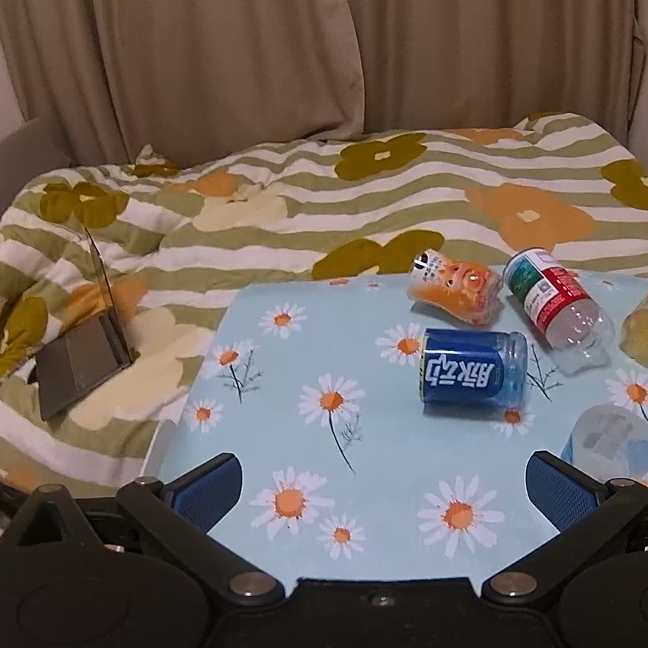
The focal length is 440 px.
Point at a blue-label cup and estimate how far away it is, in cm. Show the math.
Position in the image: (473, 373)
Opposite edges: (420, 366), (525, 372)
Apparent span = sqrt((525 - 420)^2 + (372 - 366)^2) = 105 px
Real span: about 8.3 cm
Distance = focal length * real span / apparent span = 440 * 8.3 / 105 = 34.8 cm
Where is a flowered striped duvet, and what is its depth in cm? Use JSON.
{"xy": [334, 200], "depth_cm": 103.1}
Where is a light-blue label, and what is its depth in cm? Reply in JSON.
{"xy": [609, 441], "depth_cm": 26.8}
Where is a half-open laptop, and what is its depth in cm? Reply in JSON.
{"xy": [88, 348], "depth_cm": 74.7}
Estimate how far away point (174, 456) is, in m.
0.352
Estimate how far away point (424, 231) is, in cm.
83.5
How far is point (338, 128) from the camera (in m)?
1.287
